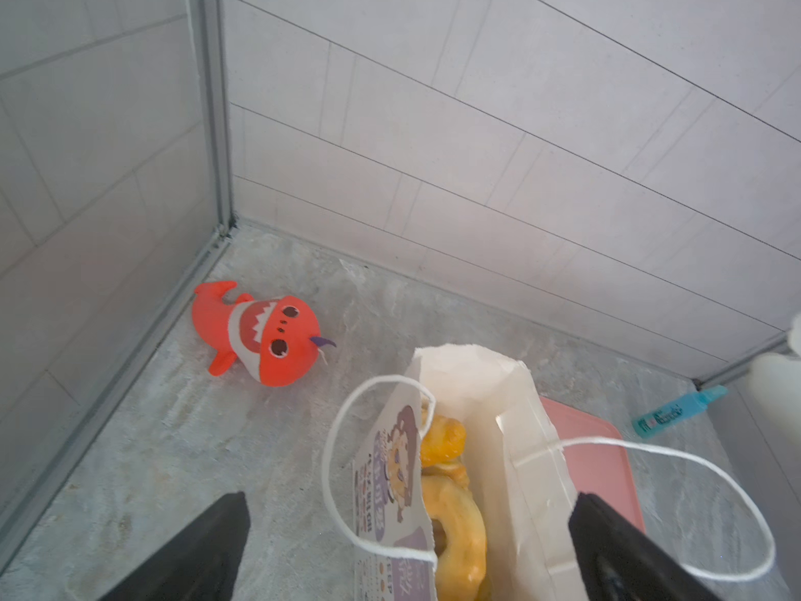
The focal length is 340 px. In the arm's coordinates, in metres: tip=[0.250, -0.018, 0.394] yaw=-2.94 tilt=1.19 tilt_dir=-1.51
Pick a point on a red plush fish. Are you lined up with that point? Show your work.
Red plush fish: pixel (263, 333)
Going straight down, the gripper lands at: (288, 593)
Gap right in the image ≈ -0.092 m
Gap up in the image ≈ 0.246 m
Image right, in the arm's axes = (cos(yaw), sin(yaw)) = (cos(-2.94), sin(-2.94)) = (-0.980, -0.200)
Image up, in the arm's axes = (-sin(yaw), cos(yaw)) = (0.200, -0.980)
Move = gap right × image right + gap up × image up = -0.092 × (-0.980, -0.200) + 0.246 × (0.200, -0.980) = (0.139, -0.223) m
New position = tip + move = (0.250, -0.018) + (0.139, -0.223) = (0.389, -0.241) m
Length of the move = √(0.139² + (-0.223)²) = 0.263 m
Lined up (within 0.02 m)? 0.263 ≥ 0.02, so no
